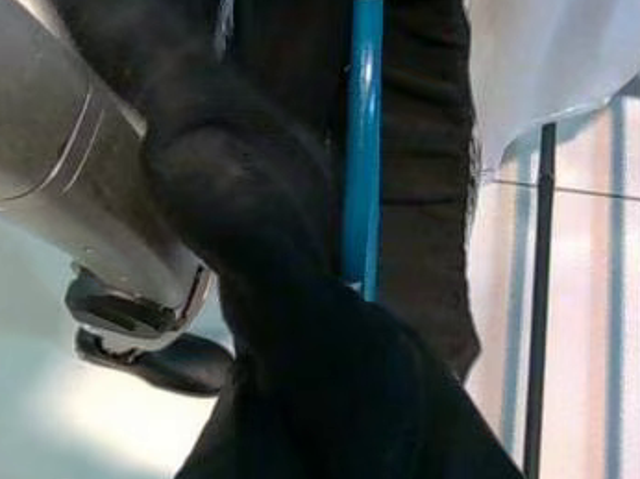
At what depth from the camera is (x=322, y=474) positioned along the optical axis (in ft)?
0.216

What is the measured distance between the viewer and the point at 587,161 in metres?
0.889

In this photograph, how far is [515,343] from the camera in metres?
0.814

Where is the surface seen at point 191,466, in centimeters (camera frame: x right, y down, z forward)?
(-1.2, 2.1, 6.9)

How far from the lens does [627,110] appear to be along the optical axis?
91.4 cm

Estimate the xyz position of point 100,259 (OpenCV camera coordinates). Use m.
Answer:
(-0.135, 0.013, 0.451)

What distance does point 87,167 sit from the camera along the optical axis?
0.379m

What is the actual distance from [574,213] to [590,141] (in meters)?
0.095

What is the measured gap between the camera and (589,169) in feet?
2.905

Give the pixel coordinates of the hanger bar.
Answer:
[370,69]

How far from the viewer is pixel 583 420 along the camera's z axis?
0.774 m

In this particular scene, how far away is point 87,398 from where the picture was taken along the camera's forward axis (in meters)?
0.794

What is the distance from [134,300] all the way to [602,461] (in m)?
0.502
